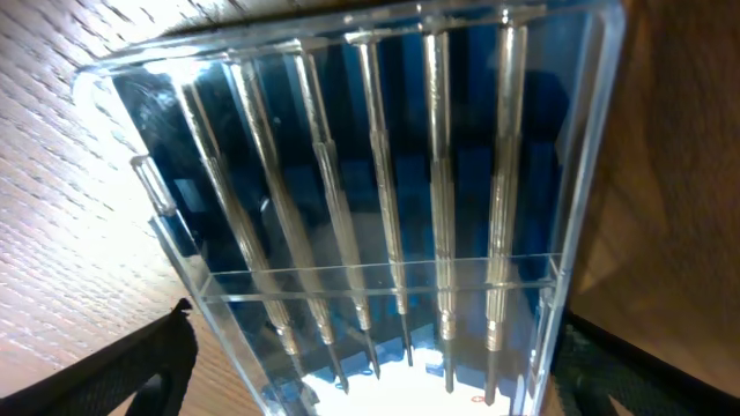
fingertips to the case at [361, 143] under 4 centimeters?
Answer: no
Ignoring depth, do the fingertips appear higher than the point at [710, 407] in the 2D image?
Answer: yes
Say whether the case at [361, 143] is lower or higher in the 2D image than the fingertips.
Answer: higher
